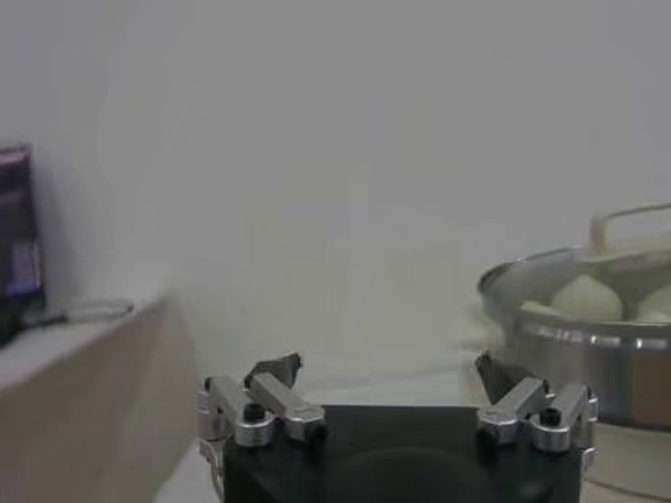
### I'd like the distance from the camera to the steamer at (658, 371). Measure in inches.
It's 10.7 in away.

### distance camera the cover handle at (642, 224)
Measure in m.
The cover handle at (642, 224) sits about 0.663 m away.

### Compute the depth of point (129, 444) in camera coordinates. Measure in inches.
Estimated at 32.1 in.

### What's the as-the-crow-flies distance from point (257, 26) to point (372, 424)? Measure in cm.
Best guess: 67.8 cm.

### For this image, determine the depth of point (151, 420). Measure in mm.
About 805 mm from the camera.

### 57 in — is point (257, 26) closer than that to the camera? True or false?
True.

